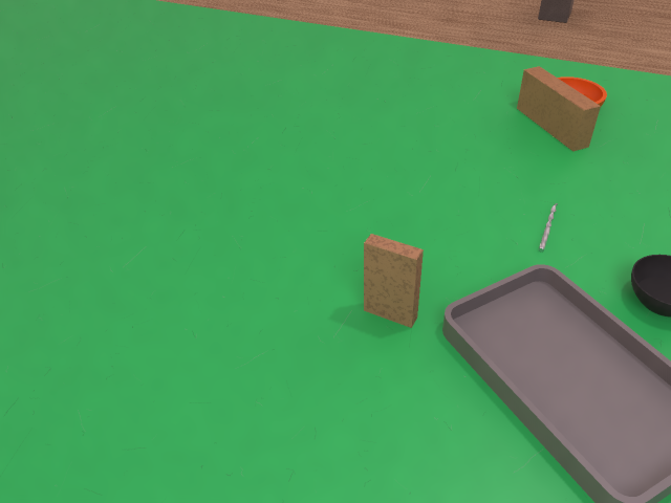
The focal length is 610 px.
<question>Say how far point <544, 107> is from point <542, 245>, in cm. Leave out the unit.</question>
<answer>21.4</answer>
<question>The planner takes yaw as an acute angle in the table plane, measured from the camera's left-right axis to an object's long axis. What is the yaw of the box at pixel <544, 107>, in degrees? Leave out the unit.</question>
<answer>68</answer>
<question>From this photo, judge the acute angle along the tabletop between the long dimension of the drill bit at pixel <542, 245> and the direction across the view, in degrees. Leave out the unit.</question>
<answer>65</answer>
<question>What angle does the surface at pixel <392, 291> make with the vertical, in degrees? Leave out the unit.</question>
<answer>0</answer>
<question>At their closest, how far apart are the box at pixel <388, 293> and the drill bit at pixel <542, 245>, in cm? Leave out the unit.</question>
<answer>13.5</answer>
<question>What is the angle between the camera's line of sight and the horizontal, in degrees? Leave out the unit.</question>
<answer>42</answer>
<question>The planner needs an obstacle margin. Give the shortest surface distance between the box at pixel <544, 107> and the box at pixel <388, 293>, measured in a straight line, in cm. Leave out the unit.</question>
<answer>29.8</answer>
